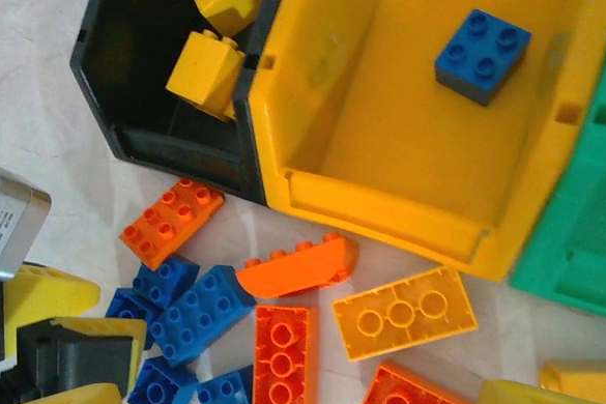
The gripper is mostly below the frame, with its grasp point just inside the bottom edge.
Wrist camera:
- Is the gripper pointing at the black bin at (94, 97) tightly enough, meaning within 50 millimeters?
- No.
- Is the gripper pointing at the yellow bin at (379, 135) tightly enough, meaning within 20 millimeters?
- No.
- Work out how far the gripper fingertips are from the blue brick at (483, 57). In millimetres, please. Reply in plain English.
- I estimate 181 millimeters.
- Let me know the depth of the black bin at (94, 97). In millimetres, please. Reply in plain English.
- About 232 millimeters.
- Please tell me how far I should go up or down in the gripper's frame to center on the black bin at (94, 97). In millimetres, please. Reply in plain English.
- The TCP, moving up or down in the gripper's frame to center on the black bin at (94, 97), needs to go 48 millimeters up.
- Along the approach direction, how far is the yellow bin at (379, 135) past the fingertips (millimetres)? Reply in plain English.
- 165 millimeters from the fingertips.
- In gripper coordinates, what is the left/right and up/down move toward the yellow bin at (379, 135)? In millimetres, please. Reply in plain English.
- It's 47 millimeters right and 30 millimeters up in the gripper's frame.
